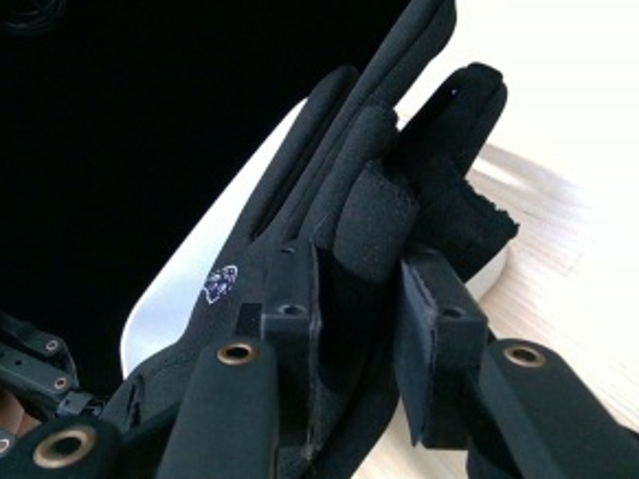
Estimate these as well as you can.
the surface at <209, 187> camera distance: 1050 mm
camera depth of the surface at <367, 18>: 1026 mm
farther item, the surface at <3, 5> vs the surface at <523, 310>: the surface at <3, 5>
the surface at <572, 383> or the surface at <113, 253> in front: the surface at <572, 383>
